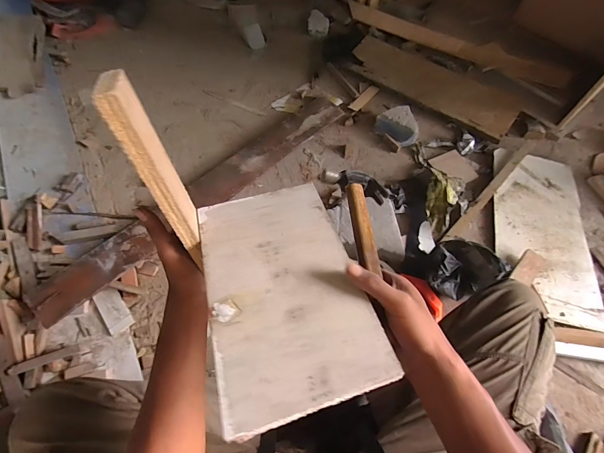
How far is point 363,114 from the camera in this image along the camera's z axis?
1.139 meters

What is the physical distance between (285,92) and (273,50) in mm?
281

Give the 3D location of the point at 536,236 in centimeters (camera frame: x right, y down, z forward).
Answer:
(67.8, 3.1, 90.6)

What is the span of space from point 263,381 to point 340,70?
4.168ft

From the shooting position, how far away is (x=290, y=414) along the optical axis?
243 millimetres

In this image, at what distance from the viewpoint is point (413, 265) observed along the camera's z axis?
0.780 m

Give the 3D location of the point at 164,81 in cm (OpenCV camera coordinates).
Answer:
(-55.2, -58.0, 127.2)

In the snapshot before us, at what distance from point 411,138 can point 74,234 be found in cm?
107.7

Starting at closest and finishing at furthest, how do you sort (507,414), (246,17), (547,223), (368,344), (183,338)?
(368,344), (183,338), (507,414), (547,223), (246,17)

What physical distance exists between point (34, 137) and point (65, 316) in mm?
711

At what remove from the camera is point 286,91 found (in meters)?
1.208

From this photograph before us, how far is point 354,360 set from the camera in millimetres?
267

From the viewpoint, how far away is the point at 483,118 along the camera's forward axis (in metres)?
1.124

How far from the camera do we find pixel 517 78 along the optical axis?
1.173m

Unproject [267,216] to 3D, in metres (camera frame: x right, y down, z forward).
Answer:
(-0.041, -0.012, 0.374)

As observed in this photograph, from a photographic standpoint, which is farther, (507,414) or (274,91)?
(274,91)

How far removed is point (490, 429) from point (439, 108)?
1145mm

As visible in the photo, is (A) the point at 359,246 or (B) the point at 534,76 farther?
(B) the point at 534,76

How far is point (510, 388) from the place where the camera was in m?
0.444

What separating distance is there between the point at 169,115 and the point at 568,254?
4.449 ft

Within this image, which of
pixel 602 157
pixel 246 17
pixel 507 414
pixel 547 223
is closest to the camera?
pixel 507 414

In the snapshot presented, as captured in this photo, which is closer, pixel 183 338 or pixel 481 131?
pixel 183 338

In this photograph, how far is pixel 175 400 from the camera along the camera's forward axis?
0.325 metres
